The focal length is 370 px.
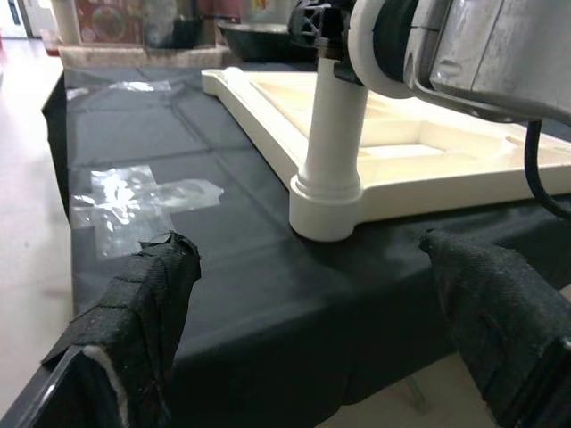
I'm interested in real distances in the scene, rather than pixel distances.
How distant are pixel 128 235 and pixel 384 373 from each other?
21.6 centimetres

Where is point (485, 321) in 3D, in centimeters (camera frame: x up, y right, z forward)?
(-2.3, 4.0, 7.4)

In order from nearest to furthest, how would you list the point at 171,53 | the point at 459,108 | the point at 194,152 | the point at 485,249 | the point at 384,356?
the point at 485,249, the point at 459,108, the point at 384,356, the point at 194,152, the point at 171,53

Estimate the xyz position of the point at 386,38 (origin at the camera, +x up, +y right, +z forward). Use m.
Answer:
(0.080, 0.046, 0.169)

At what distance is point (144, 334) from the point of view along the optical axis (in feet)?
0.22

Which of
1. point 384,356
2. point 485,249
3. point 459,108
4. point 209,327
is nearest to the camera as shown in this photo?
point 485,249

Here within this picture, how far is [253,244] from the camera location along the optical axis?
27.4 centimetres

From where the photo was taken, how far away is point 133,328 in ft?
0.21

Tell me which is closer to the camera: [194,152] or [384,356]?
[384,356]

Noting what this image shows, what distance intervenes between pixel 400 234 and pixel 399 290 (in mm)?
65

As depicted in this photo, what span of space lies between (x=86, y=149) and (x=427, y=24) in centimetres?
39.3

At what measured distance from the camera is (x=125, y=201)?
0.32 meters

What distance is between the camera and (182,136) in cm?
46.5

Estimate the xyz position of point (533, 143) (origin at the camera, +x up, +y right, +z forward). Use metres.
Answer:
(0.032, 0.118, 0.173)

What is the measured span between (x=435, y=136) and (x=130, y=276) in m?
0.47

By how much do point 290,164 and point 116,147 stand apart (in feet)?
0.72

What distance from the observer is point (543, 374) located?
0.06 metres

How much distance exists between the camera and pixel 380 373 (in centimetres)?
26.1

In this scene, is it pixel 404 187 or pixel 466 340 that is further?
pixel 404 187

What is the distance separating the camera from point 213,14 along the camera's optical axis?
4.112ft

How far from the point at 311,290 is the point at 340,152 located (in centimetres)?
9.6

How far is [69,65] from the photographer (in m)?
1.01

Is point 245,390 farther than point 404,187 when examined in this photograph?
No
